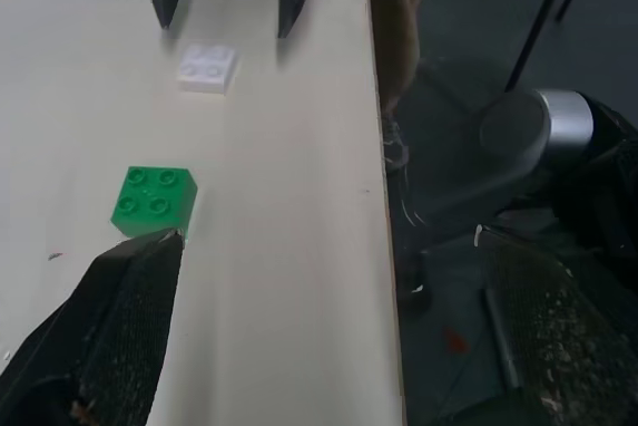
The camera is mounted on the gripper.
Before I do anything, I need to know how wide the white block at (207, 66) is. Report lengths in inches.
Somewhere near 1.3 in.
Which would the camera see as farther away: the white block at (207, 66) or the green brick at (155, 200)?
The white block.
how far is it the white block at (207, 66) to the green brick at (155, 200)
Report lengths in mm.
~100 mm
